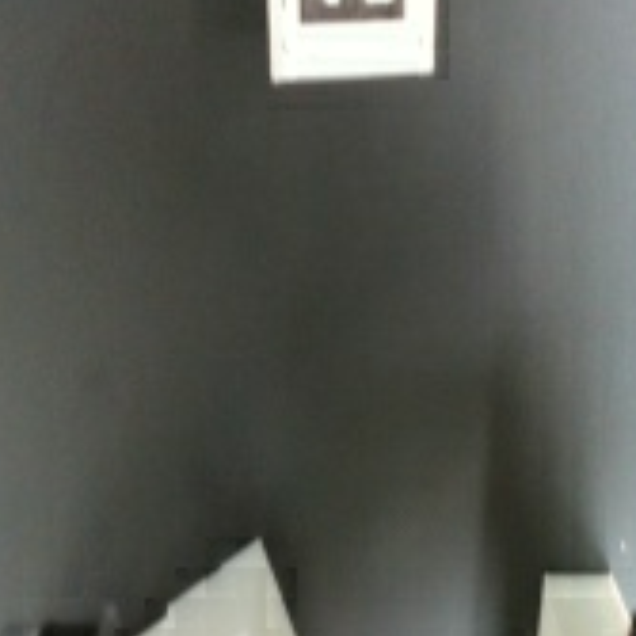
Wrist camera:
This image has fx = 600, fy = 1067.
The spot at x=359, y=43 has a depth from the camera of 11.3 cm.
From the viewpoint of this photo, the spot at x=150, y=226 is 15.2 cm away.
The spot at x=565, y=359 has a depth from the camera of 16.1 cm.
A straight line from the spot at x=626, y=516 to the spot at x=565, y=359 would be 3.6 cm long.
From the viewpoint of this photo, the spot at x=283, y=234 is 15.3 cm away.
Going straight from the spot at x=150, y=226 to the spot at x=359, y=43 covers 6.5 cm.
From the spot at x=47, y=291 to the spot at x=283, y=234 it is 6.1 cm.
